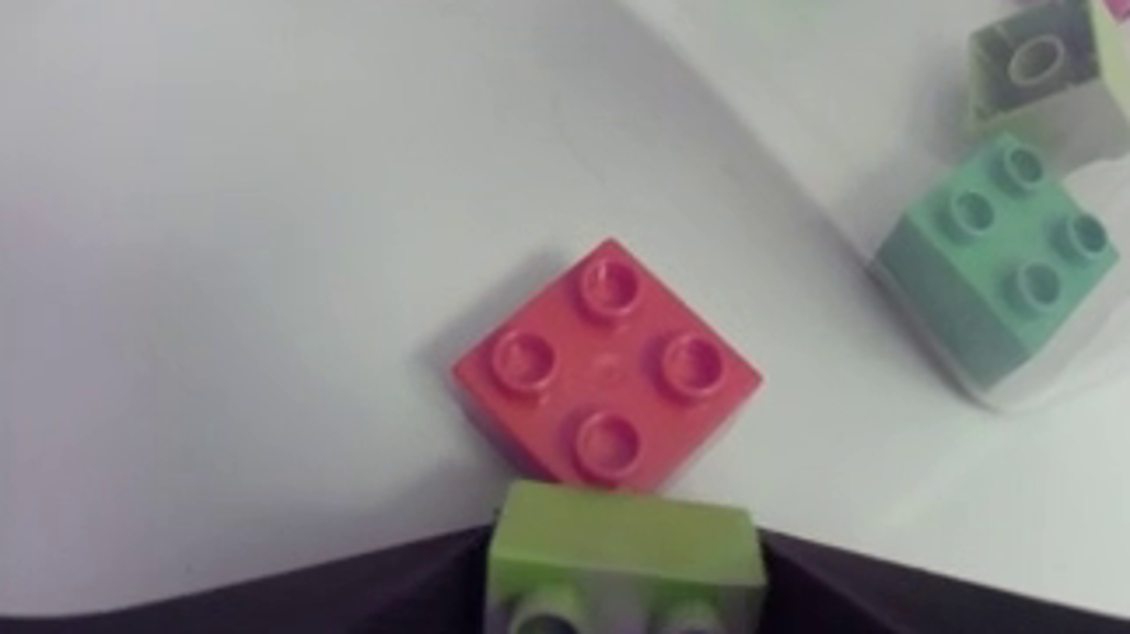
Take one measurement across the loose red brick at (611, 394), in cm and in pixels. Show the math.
True size ≈ 3.1 cm
Endpoints: (522, 306), (681, 464)
Size in pixels = √((681 − 522)² + (464 − 306)²) = 224 px
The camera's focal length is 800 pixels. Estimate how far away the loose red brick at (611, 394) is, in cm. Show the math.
Depth = focal length × true size / size in pixels = 800 × 3.1 / 224 = 11.1 cm
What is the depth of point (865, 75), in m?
0.16
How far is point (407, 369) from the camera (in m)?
0.13
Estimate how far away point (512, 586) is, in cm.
10.7
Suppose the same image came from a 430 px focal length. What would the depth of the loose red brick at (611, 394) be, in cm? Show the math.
Depth = focal length × true size / size in pixels = 430 × 3.1 / 224 = 6.0 cm
